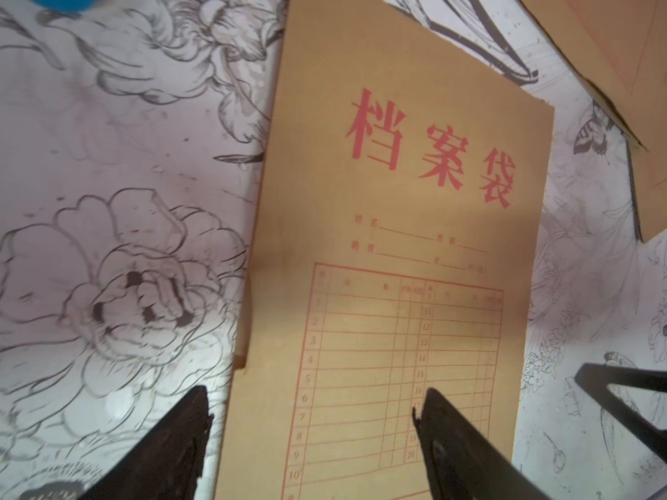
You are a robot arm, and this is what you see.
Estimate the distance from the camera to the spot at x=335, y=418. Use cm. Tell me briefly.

Somewhere near 17.7 centimetres.

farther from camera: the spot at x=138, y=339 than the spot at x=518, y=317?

No.

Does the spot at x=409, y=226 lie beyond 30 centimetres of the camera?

No.

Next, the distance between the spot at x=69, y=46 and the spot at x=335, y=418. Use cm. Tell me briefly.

The distance is about 22.0 centimetres.

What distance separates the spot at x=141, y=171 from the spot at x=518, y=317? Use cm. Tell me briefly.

roughly 29.1 centimetres

